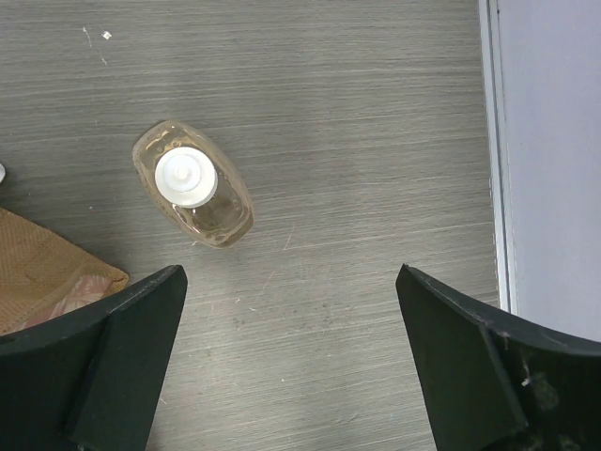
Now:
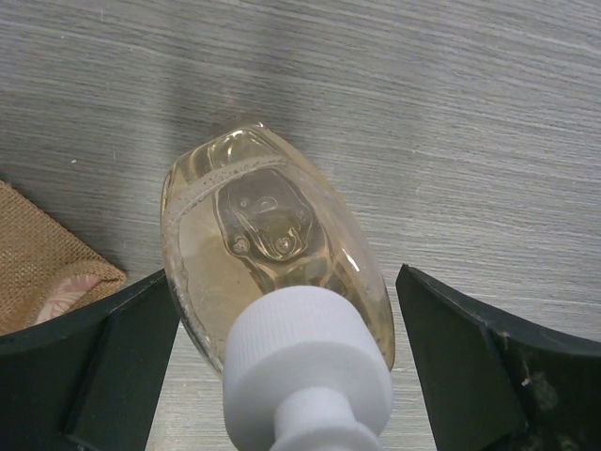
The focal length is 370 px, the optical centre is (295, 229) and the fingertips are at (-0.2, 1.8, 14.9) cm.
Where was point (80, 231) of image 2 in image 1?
[99, 251]
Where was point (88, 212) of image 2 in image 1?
[104, 238]
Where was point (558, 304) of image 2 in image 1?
[444, 230]
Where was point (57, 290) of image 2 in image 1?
[83, 292]
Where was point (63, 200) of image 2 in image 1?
[87, 234]
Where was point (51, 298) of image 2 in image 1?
[76, 298]
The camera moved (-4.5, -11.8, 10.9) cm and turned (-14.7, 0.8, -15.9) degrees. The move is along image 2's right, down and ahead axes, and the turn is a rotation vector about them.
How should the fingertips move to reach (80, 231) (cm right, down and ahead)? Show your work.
In image 1: (99, 251)
Lens distortion: small
Corrected for the turn = (99, 251) rotated by (14.7, -0.8, 15.9) degrees = (100, 98)
Parallax in y = 98 - 231 = -133 px
Pixels from centre = 98 - 229 = -131 px
Depth = (focal length * move down - pixels from centre * move ahead) / parallax = (370 * (-11.8) - (-131) * 10.9) / (-133) = (-4366 - (-1427.9)) / (-133) = -2938.1 / (-133) = 22.1 cm
Right of the camera: about -13.0 cm
Down from the camera: about 0.1 cm
Offset = (right, down, depth) - fingertips = (-13.0, 0.1, 22.1) - (-0.2, 1.8, 14.9) = (-12.8, -1.7, 7.2) cm
Between the fingers? no
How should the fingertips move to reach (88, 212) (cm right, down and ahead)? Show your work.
In image 1: (104, 238)
Lens distortion: small
Corrected for the turn = (104, 238) rotated by (14.7, -0.8, 15.9) degrees = (107, 85)
Parallax in y = 85 - 212 = -127 px
Pixels from centre = 85 - 229 = -144 px
Depth = (focal length * move down - pixels from centre * move ahead) / parallax = (370 * (-11.8) - (-144) * 10.9) / (-127) = (-4366 - (-1569.6)) / (-127) = -2796.4 / (-127) = 22.0 cm
Right of the camera = (x - centre x) * depth / focal length = (88 - 295) * 22.0 / 370 = -12.3 cm
Down from the camera = (y - centre y) * depth / focal length = (212 - 229) * 22.0 / 370 = -1.0 cm
Offset = (right, down, depth) - fingertips = (-12.3, -1.0, 22.0) - (-0.2, 1.8, 14.9) = (-12.1, -2.8, 7.1) cm
Between the fingers? no
